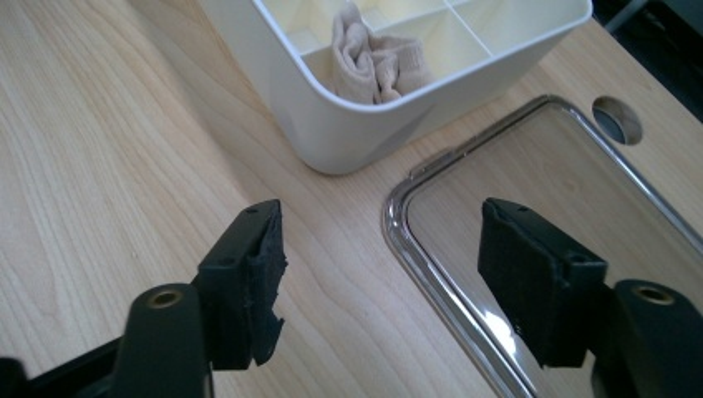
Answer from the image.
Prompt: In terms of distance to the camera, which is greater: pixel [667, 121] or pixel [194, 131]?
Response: pixel [667, 121]

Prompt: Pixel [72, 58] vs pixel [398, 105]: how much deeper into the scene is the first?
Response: about 5.7 cm

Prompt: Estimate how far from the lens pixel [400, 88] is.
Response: about 19.1 cm

